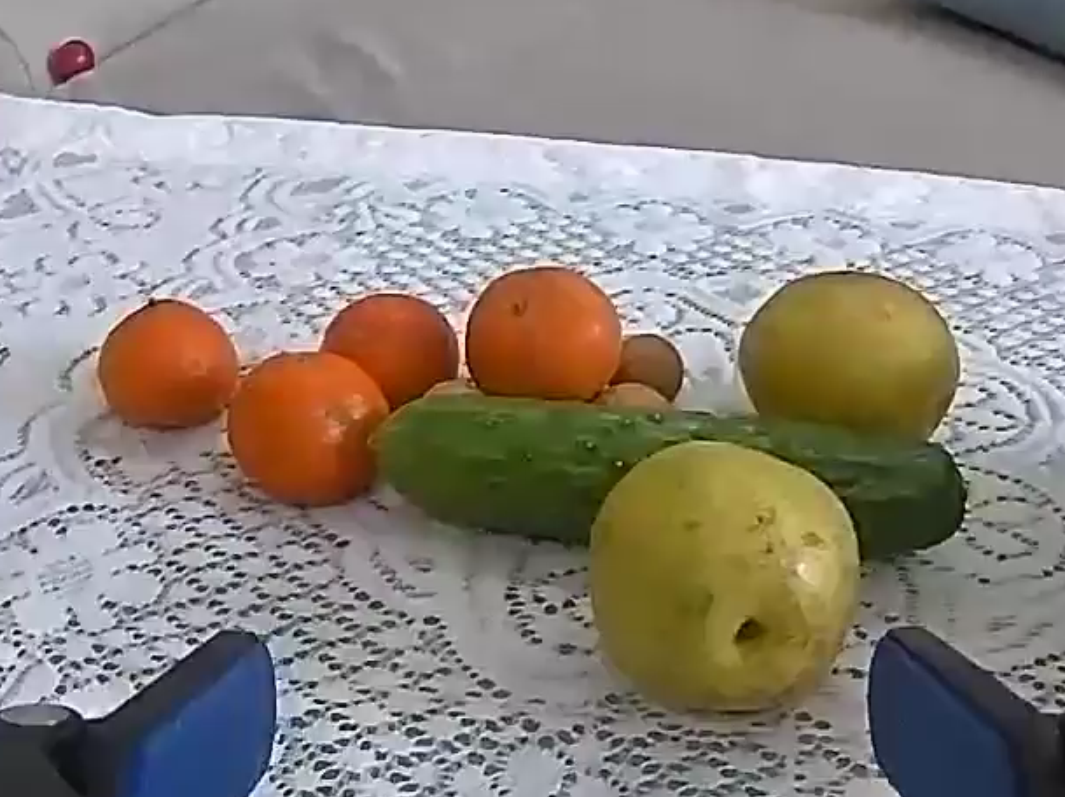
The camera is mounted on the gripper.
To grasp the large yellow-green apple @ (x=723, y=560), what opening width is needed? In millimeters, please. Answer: 59mm
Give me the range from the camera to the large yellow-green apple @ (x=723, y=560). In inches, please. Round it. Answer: 11in
